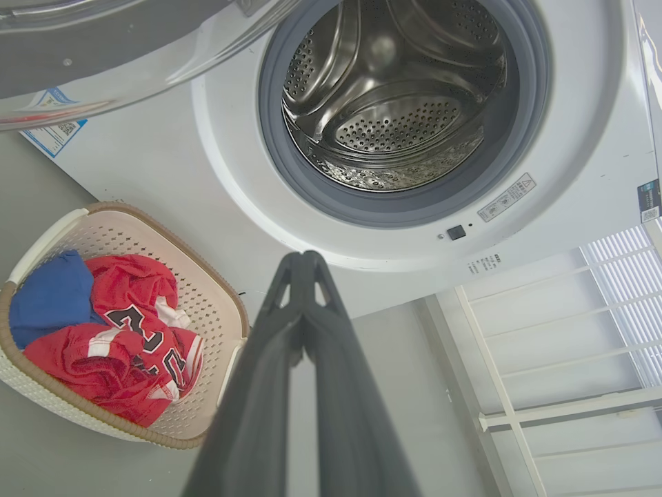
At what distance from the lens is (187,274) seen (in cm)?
52.7

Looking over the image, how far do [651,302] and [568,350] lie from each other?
0.43 m

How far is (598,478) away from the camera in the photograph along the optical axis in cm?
165.7

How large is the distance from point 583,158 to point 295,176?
37.0cm

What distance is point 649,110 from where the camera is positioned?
0.37m

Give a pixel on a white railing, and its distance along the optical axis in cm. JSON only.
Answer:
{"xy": [603, 359], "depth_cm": 167.2}

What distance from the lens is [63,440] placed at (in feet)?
1.35

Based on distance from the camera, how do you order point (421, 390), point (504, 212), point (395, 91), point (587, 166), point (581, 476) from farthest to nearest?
point (581, 476) > point (421, 390) > point (395, 91) > point (504, 212) > point (587, 166)

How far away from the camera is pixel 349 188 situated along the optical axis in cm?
53.4

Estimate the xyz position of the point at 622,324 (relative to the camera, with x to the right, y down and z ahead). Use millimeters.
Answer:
(1375, 358, 1611)

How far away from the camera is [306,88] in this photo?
761 millimetres

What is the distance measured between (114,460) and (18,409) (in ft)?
0.47

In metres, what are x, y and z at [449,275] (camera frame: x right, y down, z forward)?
(0.192, 0.045, 0.562)

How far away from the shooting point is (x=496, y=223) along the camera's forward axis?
50.6 centimetres

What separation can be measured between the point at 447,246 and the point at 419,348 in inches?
47.10

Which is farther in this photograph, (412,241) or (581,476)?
(581,476)

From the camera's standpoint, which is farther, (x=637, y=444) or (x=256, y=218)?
(x=637, y=444)

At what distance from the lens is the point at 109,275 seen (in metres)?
0.45
